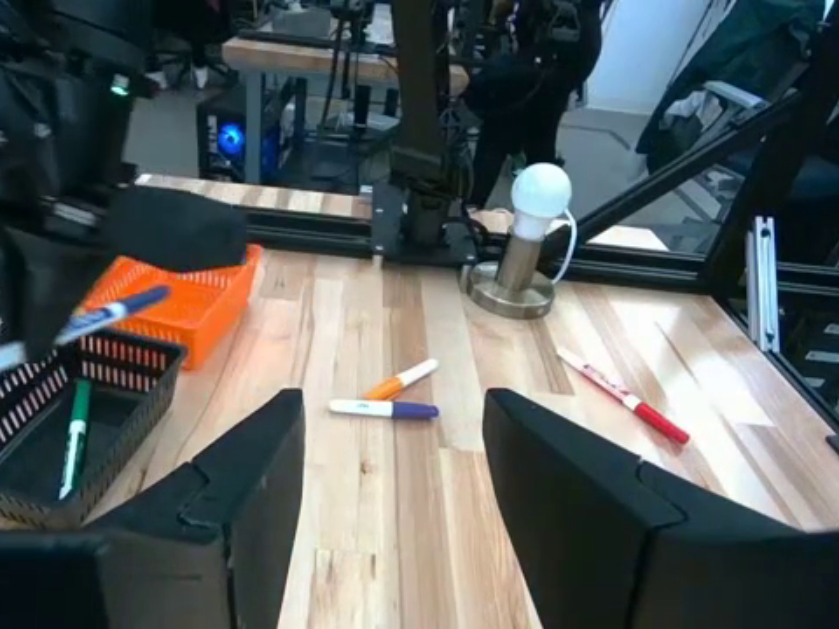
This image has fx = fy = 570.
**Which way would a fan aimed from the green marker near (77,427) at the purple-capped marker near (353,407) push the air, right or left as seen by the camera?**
right

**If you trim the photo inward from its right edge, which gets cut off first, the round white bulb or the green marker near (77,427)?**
the round white bulb

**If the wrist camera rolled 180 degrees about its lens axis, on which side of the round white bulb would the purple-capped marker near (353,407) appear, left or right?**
right

